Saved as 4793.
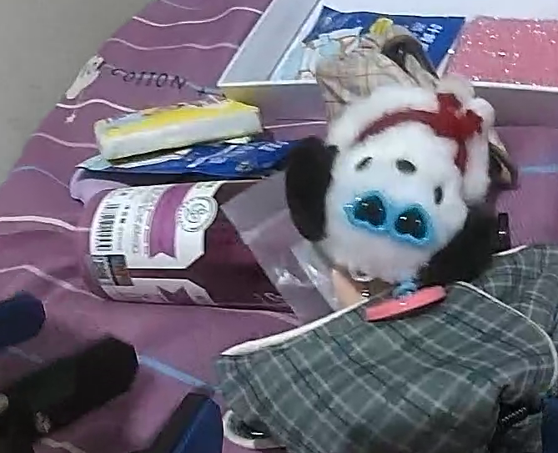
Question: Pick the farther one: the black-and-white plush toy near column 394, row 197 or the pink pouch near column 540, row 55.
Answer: the pink pouch

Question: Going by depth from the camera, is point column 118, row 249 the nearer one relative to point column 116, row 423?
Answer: no

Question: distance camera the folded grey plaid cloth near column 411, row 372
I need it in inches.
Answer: 4.6 in

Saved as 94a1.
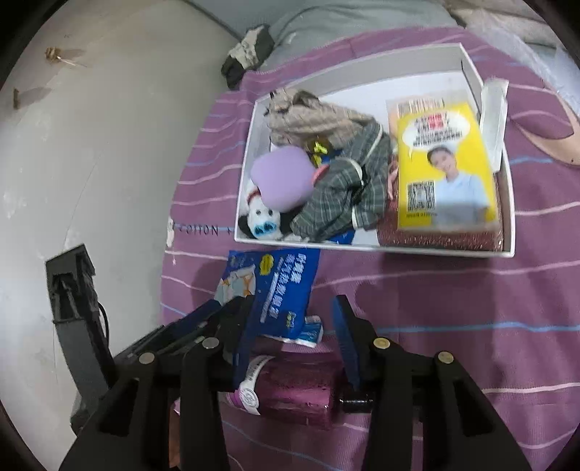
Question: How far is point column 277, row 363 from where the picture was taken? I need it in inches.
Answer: 6.0 in

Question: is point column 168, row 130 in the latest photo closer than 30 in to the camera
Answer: yes

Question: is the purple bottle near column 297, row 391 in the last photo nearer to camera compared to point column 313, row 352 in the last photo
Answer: yes

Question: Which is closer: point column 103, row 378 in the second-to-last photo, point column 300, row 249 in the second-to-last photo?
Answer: point column 103, row 378 in the second-to-last photo

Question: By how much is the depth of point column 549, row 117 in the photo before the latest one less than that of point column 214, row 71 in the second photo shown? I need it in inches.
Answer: 14.4 in

